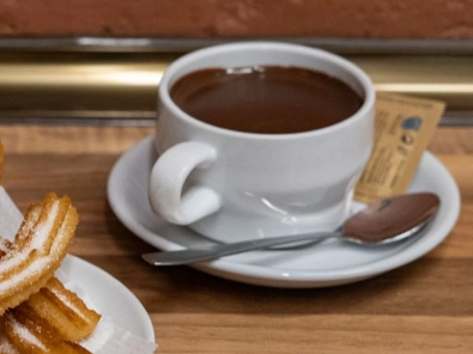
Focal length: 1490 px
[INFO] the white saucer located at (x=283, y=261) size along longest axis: 0.144 m
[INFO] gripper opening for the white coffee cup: 0.100 m
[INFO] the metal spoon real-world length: 0.134 m
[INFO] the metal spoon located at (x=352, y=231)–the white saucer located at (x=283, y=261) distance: 0.037 m
